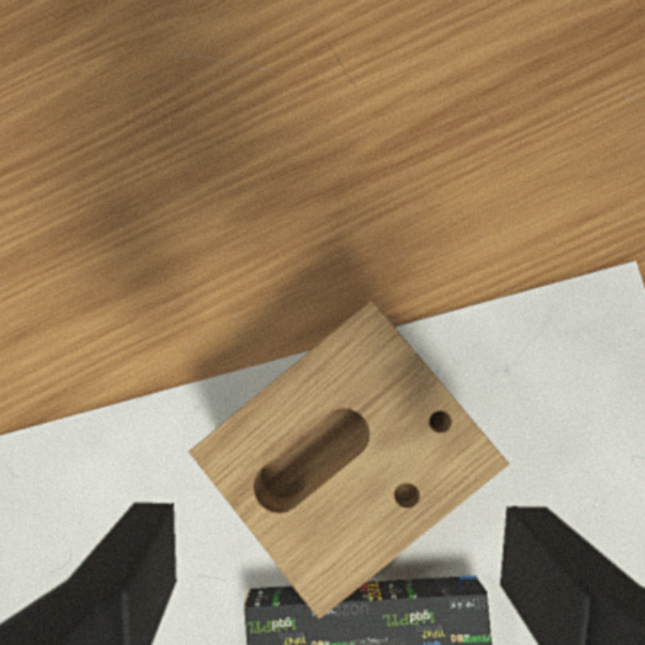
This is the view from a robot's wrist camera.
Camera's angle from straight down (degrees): 6
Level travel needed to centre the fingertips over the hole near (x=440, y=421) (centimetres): 4
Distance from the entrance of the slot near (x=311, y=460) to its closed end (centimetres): 2
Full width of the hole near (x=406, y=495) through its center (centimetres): 1
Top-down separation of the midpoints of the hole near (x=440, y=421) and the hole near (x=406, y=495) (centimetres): 3
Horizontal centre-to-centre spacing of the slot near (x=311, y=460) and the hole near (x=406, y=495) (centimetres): 3
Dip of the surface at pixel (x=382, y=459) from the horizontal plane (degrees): 0
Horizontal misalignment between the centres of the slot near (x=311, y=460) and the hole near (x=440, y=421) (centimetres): 5
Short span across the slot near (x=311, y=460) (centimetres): 2
